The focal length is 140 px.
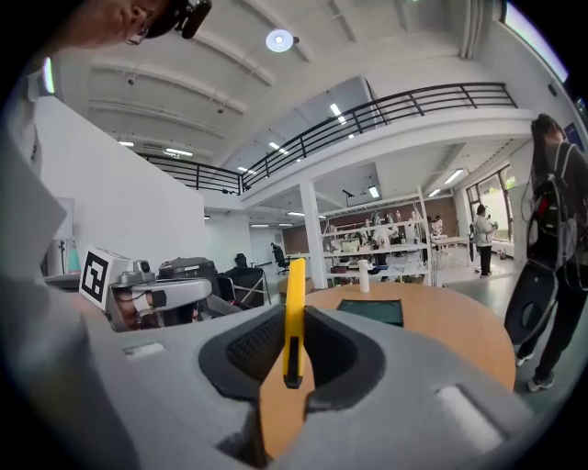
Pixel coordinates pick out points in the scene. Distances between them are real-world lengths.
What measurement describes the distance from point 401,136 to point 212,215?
5444mm

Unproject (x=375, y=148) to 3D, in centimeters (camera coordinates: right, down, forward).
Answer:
(136.1, -148.8, 196.2)

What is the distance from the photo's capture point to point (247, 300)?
147.2 cm

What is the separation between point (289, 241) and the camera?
7059 millimetres

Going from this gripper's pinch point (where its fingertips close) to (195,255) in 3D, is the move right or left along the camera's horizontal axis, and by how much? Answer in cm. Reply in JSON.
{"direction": "left", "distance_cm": 141.2}

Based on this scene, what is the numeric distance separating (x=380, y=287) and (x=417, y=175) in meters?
4.36

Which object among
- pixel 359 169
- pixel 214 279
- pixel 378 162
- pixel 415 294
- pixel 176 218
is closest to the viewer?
pixel 415 294

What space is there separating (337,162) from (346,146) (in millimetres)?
345

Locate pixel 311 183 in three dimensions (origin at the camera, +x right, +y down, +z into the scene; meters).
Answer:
(0.344, -1.105, 2.841)

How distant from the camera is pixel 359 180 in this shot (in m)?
3.52

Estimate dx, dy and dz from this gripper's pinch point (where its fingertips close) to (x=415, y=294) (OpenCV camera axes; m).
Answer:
(0.647, 0.264, 0.465)

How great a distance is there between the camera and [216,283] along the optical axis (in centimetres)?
124.3

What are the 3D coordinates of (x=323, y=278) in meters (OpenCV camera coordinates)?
(0.585, 0.911, 2.791)

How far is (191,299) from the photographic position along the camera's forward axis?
14.3 cm

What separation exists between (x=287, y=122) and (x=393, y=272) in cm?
591.6

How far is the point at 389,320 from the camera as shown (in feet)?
1.16

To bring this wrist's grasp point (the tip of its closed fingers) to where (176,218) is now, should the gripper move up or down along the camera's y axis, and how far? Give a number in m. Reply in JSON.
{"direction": "up", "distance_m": 0.269}

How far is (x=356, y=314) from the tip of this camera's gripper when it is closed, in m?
0.48

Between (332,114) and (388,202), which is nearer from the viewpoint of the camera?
(388,202)

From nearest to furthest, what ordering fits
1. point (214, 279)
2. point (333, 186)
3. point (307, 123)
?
point (214, 279) < point (333, 186) < point (307, 123)

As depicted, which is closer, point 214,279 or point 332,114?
point 214,279

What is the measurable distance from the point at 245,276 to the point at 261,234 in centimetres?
519.8

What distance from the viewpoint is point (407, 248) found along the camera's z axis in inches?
76.98

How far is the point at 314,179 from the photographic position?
9.044ft

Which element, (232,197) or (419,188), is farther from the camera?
(232,197)

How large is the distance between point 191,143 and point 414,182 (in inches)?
346.67

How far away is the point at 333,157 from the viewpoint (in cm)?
240.8
